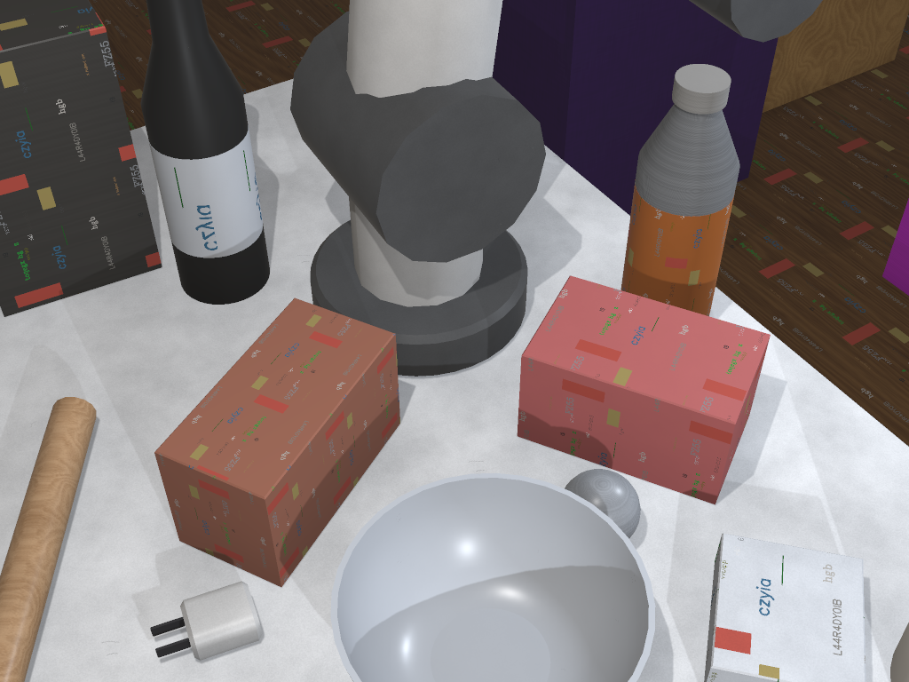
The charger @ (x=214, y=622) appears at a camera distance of 56 cm.
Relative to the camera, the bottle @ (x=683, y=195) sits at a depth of 64 cm.
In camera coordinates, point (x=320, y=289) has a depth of 71 cm.
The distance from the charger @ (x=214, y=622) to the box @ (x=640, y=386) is 25 cm.
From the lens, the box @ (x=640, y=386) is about 60 cm away.
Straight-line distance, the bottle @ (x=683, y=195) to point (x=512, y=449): 17 cm.
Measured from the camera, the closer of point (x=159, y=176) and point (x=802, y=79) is point (x=159, y=176).
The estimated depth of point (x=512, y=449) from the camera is 66 cm.
